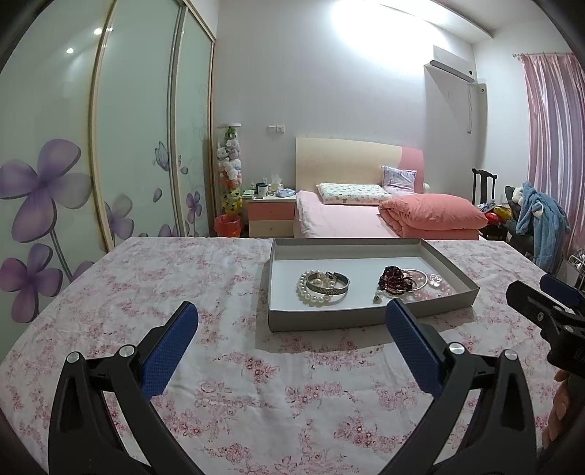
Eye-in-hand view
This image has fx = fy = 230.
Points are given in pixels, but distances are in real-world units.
the spot at pixel <347, 177>–the spot at pixel <253, 158> distance: 0.98 meters
the spot at pixel <222, 102> camera distance: 1.95 meters
the spot at pixel <315, 372> z distance from camera: 0.20 meters
Euclidean distance the spot at pixel <340, 168> to the spot at pixel <315, 372>: 2.21 meters
the spot at pixel <400, 80> depth from viewpoint: 1.87 meters
